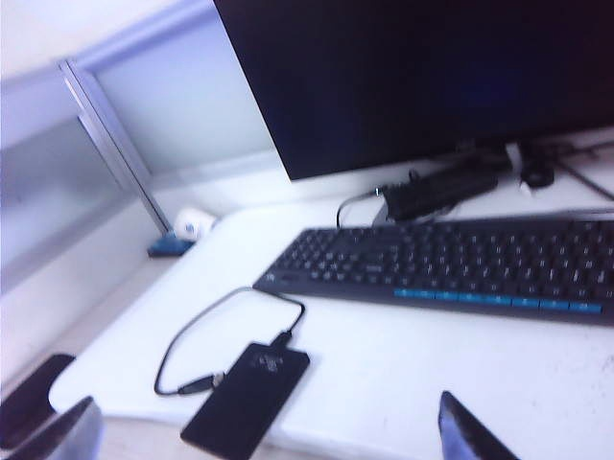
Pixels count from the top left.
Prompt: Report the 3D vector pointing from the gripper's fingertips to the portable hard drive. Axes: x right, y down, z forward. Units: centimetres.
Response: (-6.6, 14.1, 29.8)

